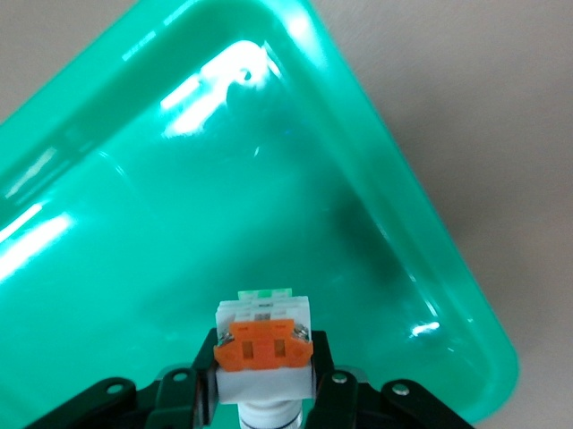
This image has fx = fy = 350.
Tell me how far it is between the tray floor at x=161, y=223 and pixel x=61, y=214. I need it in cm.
5.4
